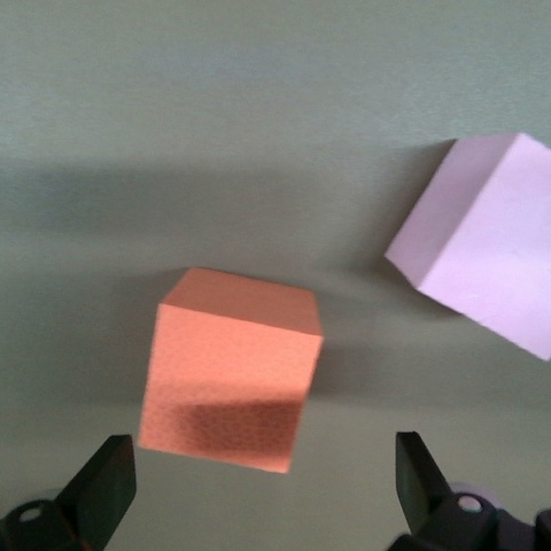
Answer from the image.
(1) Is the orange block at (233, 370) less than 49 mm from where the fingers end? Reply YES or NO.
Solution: YES.
